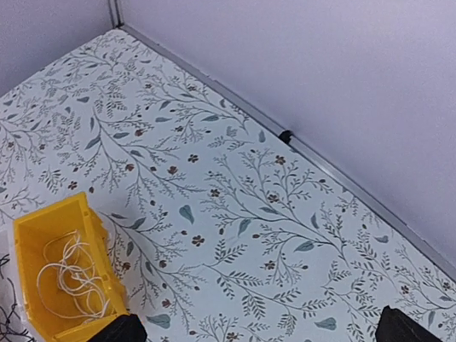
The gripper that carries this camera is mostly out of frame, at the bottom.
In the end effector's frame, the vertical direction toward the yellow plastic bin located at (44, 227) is down.
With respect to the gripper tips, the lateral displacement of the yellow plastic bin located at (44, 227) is 29.0 cm left.
